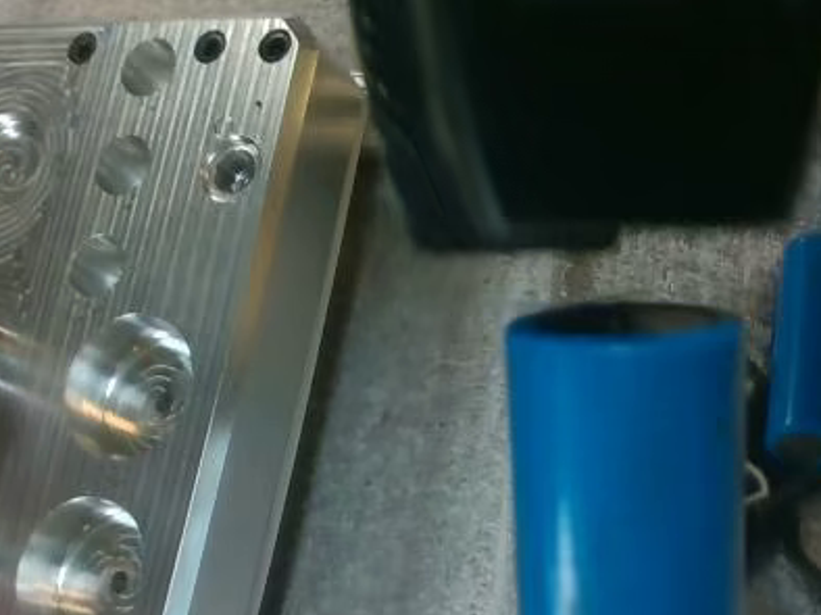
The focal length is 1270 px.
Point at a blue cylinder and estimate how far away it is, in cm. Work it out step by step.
Pixel: (807, 361)
Endpoints: (800, 470), (814, 233)
Size in pixels = √((814 − 800)² + (470 − 233)²) = 237 px
Physical size ≈ 6.1 cm
Distance from the camera = focal length × physical size / size in pixels = 1270 × 6.1 / 237 = 32.7 cm
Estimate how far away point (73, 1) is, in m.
0.442
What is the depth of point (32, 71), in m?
0.381
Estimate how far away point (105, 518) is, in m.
0.342
